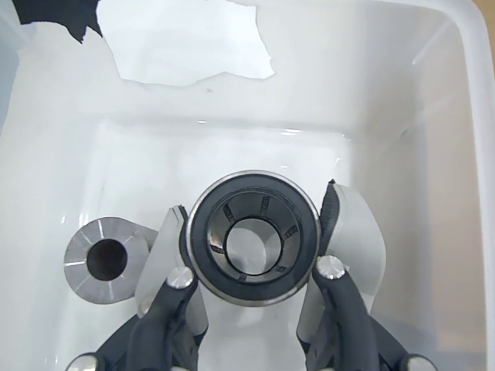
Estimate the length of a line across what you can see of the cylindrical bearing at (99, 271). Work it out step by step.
True size: about 3.8 cm
Endpoints: (88, 301), (120, 218)
Size in the image = sqrt((120 - 88)^2 + (301 - 218)^2) = 89 px
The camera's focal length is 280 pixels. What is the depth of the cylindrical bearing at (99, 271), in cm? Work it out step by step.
Distance from the camera = focal length * true size / size in the image = 280 * 3.8 / 89 = 12.0 cm
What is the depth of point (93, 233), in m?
0.123
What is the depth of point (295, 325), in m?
0.168
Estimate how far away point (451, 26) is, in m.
0.099
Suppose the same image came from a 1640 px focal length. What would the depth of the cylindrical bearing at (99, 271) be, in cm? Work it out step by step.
Distance from the camera = focal length * true size / size in the image = 1640 * 3.8 / 89 = 70.0 cm
